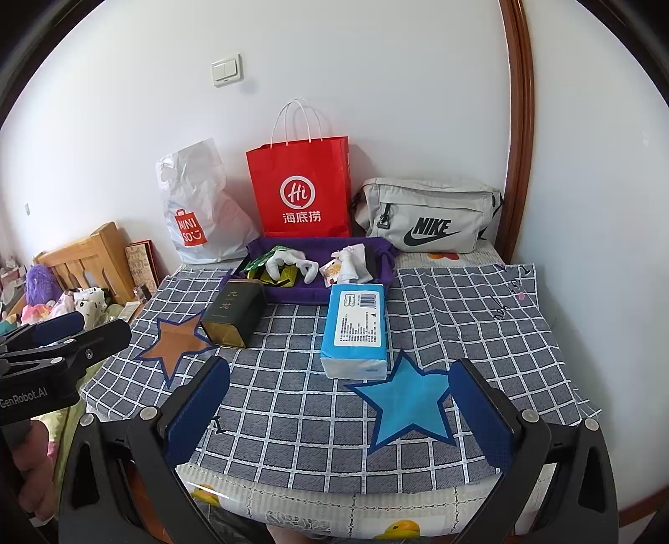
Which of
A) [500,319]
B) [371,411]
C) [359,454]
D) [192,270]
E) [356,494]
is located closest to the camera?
[356,494]

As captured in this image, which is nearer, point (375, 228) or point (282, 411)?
point (282, 411)

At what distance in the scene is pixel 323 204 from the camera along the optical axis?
594mm

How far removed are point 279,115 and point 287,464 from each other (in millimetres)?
746

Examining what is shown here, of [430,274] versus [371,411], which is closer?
[371,411]

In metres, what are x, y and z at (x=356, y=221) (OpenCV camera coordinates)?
(0.044, -0.166, 0.667)

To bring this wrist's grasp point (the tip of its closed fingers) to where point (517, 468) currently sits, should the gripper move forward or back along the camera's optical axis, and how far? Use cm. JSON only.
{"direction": "back", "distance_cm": 8.6}

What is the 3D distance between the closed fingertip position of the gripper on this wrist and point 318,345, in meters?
0.296

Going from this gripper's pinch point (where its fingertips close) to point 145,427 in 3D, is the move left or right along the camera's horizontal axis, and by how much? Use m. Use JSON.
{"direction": "left", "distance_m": 0.063}

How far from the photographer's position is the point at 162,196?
0.519 metres

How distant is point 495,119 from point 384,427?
787mm

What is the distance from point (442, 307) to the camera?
46.1 centimetres

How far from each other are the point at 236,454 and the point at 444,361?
0.326 metres

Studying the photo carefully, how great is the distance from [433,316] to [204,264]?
23.30 inches

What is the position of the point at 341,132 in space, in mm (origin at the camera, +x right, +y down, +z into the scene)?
(4, -400, 594)

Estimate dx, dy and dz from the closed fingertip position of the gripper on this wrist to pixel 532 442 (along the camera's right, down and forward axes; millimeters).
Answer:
(57, 11, -79)

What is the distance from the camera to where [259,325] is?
0.461 metres

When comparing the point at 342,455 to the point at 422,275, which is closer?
the point at 342,455

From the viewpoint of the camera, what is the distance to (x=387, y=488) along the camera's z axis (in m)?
0.227

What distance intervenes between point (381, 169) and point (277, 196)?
292 millimetres

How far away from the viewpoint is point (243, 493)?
0.736 feet

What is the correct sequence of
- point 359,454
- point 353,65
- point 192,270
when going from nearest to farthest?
point 359,454 < point 353,65 < point 192,270

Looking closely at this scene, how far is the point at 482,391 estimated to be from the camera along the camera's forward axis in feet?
0.264

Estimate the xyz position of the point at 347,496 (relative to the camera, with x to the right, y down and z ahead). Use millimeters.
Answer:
(9, 245, 224)

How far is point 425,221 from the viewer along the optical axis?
1.882 ft

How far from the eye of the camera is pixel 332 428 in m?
0.301

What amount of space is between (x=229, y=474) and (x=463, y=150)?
0.860 meters
